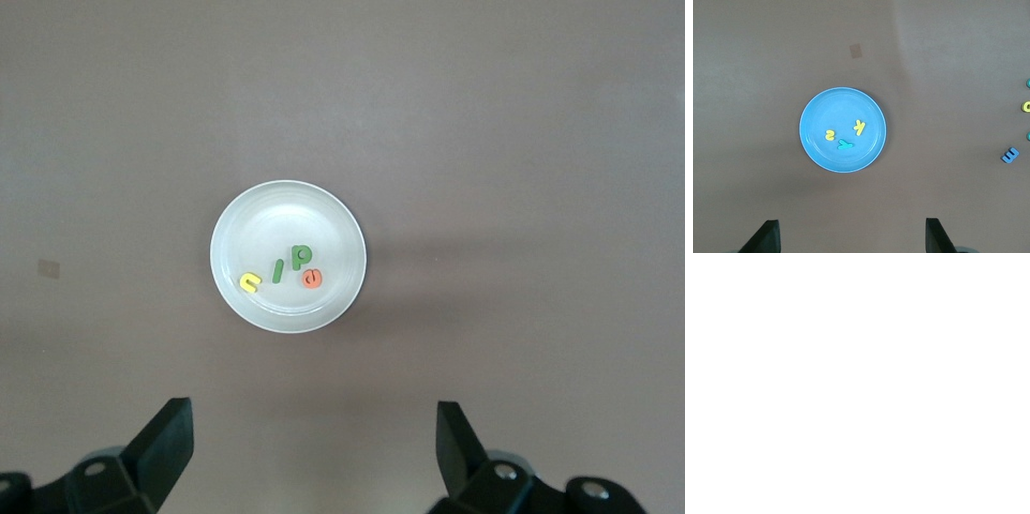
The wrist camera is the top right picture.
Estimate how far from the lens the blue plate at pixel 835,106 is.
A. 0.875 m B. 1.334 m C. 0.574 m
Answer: C.
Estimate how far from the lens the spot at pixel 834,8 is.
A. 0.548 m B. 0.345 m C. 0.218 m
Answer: A.
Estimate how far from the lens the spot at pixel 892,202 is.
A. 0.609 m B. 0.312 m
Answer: A.
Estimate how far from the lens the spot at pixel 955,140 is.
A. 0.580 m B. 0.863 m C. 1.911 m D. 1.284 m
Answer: A.
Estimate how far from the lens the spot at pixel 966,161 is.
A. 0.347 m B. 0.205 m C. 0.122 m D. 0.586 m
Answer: D.
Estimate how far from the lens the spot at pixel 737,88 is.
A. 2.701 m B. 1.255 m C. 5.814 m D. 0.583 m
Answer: D.
